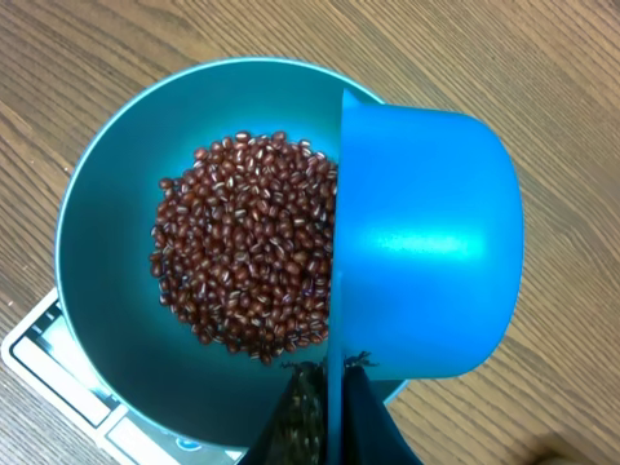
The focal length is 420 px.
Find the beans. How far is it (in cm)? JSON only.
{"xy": [242, 260], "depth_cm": 21.5}
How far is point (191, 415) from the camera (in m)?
0.179
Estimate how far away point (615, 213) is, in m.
0.319
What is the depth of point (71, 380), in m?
0.239
